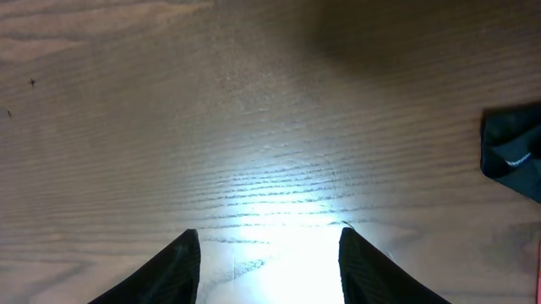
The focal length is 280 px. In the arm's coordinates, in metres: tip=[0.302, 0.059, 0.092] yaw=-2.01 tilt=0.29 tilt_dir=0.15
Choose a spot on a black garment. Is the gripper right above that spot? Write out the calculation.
Black garment: at (511, 125)
Spot straight below the gripper: (292, 172)
Offset right in the image ≈ 0.131 m
Offset up in the image ≈ 0.037 m
Image right, in the arm's axes = (cos(yaw), sin(yaw)) = (cos(-2.01), sin(-2.01)) = (-0.425, -0.905)
Image up, in the arm's axes = (-sin(yaw), cos(yaw)) = (0.905, -0.425)
Move = offset right × image right + offset up × image up = 0.131 × (-0.425, -0.905) + 0.037 × (0.905, -0.425) = (-0.022, -0.134) m
New position = tip + move = (0.302, 0.059) + (-0.022, -0.134) = (0.280, -0.075) m
Length of the move = √((-0.022)² + (-0.134)²) = 0.136 m
Lined up (within 0.02 m)? 0.136 ≥ 0.02, so no
